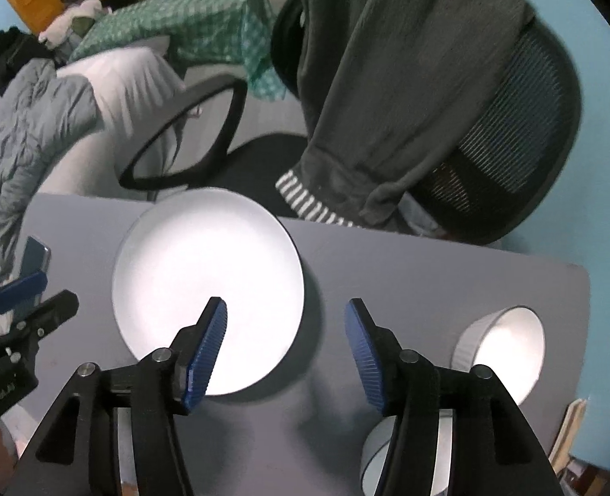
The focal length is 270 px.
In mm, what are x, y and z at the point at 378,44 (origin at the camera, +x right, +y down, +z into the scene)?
(91, -237, 240)

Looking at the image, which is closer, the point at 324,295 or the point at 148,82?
the point at 324,295

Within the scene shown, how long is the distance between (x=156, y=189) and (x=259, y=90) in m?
0.86

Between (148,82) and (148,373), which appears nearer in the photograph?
(148,373)

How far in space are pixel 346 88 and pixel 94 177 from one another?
714 millimetres

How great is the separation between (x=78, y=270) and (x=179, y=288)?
15.4 centimetres

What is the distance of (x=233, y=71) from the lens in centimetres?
104.6

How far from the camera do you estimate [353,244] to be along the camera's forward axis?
24.4cm

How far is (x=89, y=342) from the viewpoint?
217 millimetres

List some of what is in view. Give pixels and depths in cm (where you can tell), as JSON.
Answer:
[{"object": "white ribbed bowl", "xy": [500, 347], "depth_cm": 21.6}, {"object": "dark phone", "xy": [37, 256]}, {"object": "white plate", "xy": [209, 286], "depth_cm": 22.2}, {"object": "grey table", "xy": [383, 270], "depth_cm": 24.0}]

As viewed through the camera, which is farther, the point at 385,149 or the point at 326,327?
the point at 385,149

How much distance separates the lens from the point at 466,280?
0.24 metres

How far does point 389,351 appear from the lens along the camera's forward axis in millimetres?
85

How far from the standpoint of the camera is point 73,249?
23.6cm

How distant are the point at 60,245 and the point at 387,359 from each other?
1.233ft

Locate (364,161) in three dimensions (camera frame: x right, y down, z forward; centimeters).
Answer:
(9.5, -13.5, 40.1)

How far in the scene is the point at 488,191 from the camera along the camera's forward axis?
0.903ft

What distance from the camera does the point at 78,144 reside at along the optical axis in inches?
20.41
